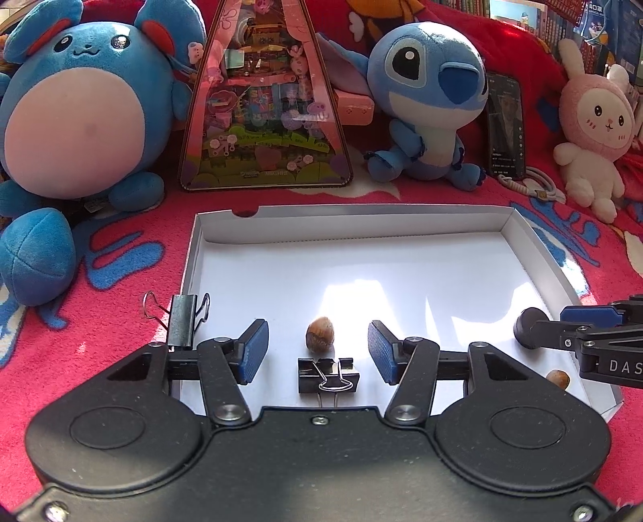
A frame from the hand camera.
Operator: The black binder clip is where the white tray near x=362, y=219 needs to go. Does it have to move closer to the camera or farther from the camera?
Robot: closer
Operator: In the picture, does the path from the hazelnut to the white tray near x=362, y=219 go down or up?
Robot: up
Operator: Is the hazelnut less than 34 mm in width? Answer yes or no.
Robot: yes
